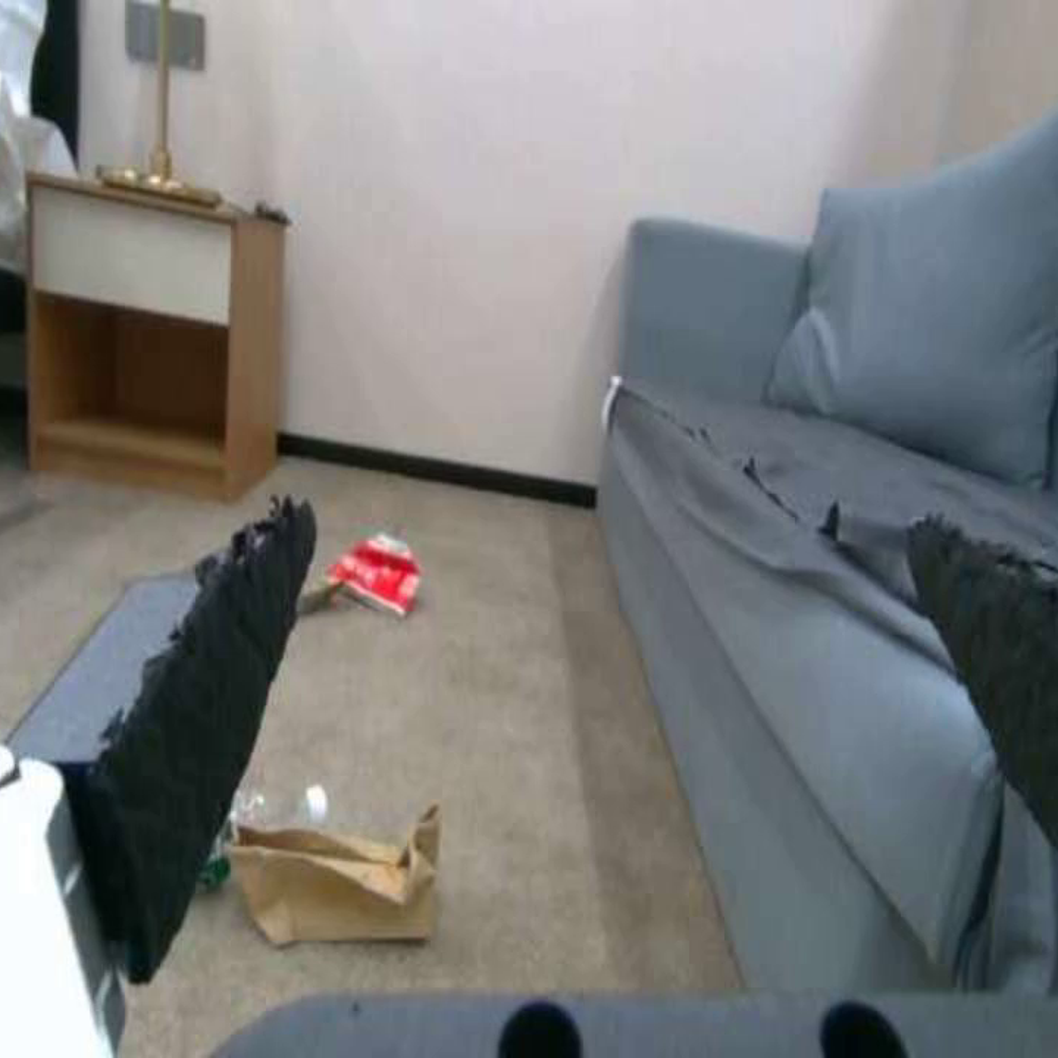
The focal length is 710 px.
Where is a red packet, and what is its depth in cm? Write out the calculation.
Pixel: (376, 575)
Edge pixels: (339, 557), (418, 584)
Size in pixels = sqrt((418 - 339)^2 + (584 - 557)^2) = 83 px
Actual size: about 14.7 cm
Distance = focal length * actual size / size in pixels = 710 * 14.7 / 83 = 125.7 cm
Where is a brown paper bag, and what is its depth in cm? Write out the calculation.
Pixel: (335, 883)
Edge pixels: (241, 893), (437, 871)
Size in pixels = sqrt((437 - 241)^2 + (893 - 871)^2) = 197 px
Actual size: about 16.5 cm
Distance = focal length * actual size / size in pixels = 710 * 16.5 / 197 = 59.5 cm
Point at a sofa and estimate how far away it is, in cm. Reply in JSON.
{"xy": [798, 631], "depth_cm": 53.7}
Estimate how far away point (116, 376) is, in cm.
168.0
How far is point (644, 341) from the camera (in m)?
1.668
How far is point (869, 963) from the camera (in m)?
0.454
